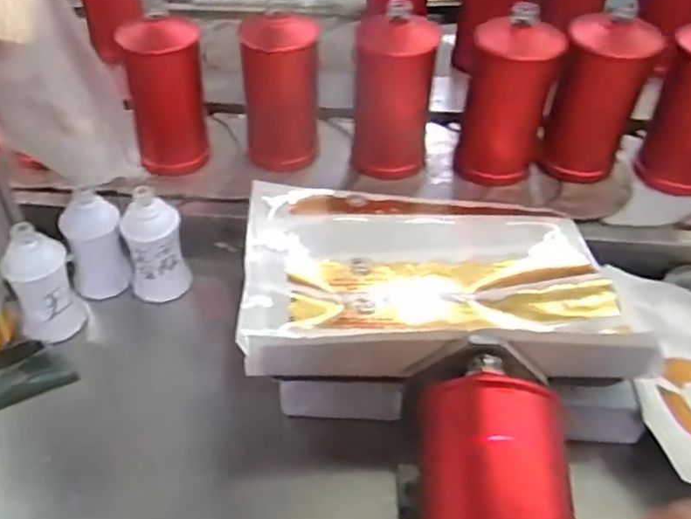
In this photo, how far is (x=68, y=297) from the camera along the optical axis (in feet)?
1.981

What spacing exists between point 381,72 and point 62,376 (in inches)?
17.41

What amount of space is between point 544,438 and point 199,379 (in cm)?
40.9

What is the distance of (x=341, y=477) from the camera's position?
53.1 cm

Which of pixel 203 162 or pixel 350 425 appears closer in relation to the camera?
pixel 350 425

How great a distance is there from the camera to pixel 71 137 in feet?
1.692

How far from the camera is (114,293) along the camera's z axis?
0.660m

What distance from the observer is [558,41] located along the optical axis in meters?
0.682

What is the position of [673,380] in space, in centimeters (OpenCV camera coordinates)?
(26.3, 9.7, 56.6)

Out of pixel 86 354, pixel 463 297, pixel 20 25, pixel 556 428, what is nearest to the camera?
pixel 556 428

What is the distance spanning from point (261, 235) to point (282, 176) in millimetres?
197

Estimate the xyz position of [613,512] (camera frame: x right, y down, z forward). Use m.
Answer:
(0.210, 0.199, 0.554)

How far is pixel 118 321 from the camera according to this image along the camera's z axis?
67.0 cm

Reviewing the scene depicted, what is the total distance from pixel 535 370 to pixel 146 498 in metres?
0.425

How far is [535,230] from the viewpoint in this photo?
2.188 ft

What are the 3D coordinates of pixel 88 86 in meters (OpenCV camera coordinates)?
(-0.204, -0.138, 0.504)

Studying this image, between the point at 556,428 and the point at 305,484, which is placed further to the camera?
the point at 305,484

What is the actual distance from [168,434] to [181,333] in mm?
107

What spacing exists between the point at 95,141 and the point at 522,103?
0.437 meters

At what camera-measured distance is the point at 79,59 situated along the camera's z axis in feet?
1.623

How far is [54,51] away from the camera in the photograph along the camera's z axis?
1.584 ft

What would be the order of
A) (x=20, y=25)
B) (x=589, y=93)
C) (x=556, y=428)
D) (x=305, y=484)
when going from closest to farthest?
1. (x=556, y=428)
2. (x=20, y=25)
3. (x=305, y=484)
4. (x=589, y=93)

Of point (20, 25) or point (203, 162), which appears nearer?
point (20, 25)
